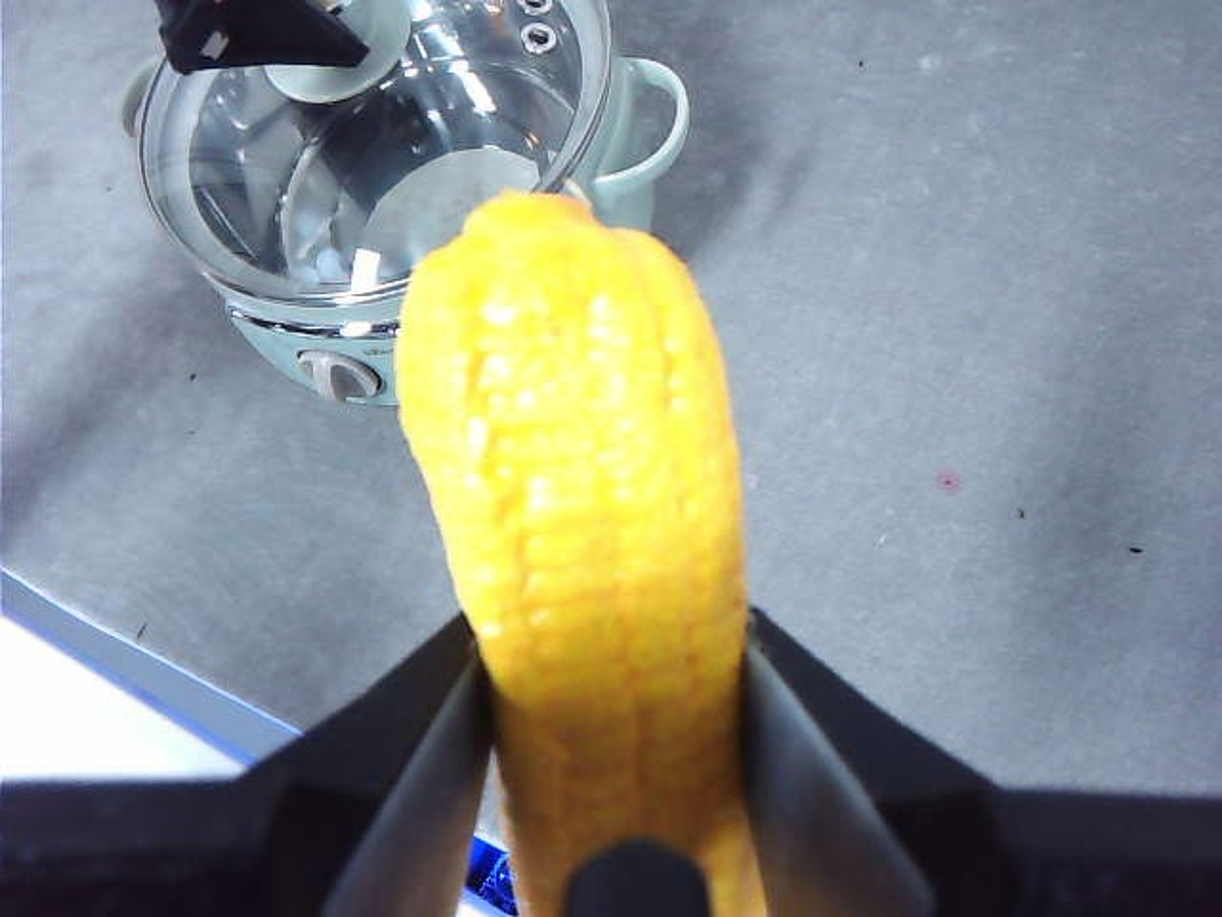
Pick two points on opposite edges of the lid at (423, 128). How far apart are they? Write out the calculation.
Actual size ≈ 23.0 cm
Opposite edges: (160, 219), (608, 65)
Size in the image = √((608 − 160)² + (219 − 65)²) = 474 px
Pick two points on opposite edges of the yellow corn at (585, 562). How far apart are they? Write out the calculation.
Actual size ≈ 3.5 cm
Opposite edges: (456, 584), (740, 537)
Size in the image = √((740 − 456)² + (584 − 537)²) = 288 px
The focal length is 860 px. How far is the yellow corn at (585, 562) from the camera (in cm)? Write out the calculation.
Depth = focal length × actual size / size in the image = 860 × 3.5 / 288 = 10.5 cm
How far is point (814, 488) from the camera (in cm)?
45.4
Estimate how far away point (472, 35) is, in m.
0.482
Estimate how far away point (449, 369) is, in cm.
9.7
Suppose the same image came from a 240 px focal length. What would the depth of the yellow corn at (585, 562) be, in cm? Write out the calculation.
Depth = focal length × actual size / size in the image = 240 × 3.5 / 288 = 2.9 cm
